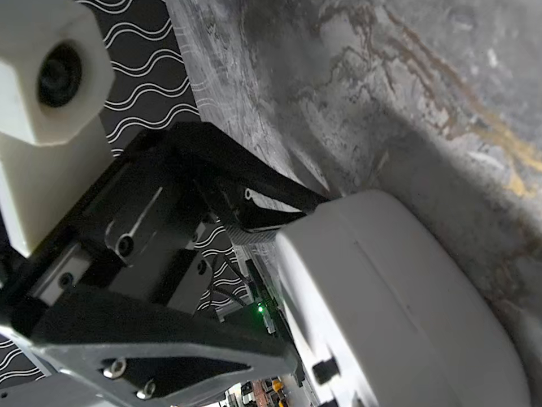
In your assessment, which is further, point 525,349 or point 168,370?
point 168,370

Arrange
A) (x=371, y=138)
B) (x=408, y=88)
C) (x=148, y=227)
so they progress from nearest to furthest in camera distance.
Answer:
(x=408, y=88), (x=371, y=138), (x=148, y=227)

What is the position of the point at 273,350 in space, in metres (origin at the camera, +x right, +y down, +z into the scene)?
(0.002, 0.052, 0.145)

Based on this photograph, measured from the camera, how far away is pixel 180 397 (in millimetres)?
173

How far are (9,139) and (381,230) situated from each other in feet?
0.389

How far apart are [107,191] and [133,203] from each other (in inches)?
0.42

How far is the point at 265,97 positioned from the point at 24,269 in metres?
0.137

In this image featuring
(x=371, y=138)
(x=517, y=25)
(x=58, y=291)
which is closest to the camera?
(x=517, y=25)

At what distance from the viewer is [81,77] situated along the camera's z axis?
136 mm

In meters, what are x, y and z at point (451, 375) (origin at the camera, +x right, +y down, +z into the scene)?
(0.040, 0.036, 0.076)

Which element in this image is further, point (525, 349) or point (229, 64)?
point (229, 64)

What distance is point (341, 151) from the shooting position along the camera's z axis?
0.152 meters

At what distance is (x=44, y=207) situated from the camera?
15.8 centimetres

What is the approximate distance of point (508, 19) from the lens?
0.062m

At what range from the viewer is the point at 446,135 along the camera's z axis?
8.7cm

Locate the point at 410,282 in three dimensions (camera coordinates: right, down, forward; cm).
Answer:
(3.5, 1.9, 9.0)

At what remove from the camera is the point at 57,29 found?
0.126 meters

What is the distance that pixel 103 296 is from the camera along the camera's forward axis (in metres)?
0.151

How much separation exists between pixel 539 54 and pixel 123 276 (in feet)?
0.529

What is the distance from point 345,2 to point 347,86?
0.078ft

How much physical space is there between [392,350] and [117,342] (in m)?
0.101

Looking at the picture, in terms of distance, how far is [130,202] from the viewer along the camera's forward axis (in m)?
0.170

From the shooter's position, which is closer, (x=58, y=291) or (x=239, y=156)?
(x=58, y=291)
